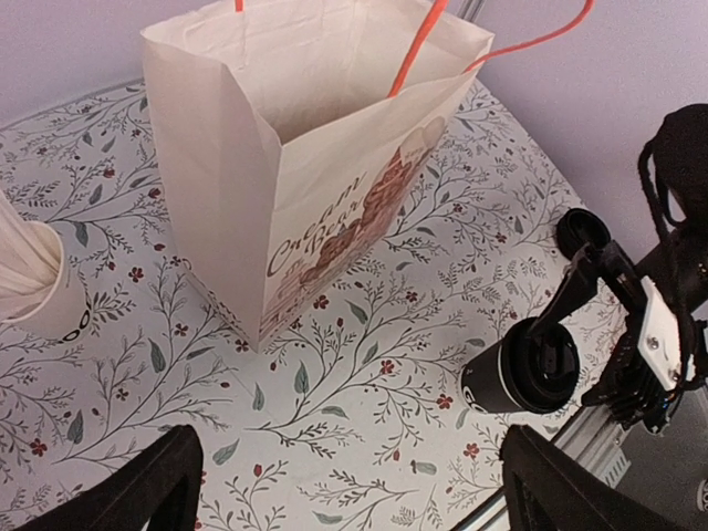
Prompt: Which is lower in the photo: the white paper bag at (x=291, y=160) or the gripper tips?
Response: The gripper tips are lower in the photo.

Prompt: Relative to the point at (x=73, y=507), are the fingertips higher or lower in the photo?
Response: The fingertips are higher in the photo.

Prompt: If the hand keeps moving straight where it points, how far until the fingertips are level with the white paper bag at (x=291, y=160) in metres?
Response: Estimated 0.071 meters.

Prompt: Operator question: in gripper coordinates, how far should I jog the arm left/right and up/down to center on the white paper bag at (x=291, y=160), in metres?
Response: The gripper should go 0.022 meters to the left and 0.063 meters up.

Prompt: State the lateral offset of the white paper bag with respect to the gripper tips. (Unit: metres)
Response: 0.022 meters to the left.

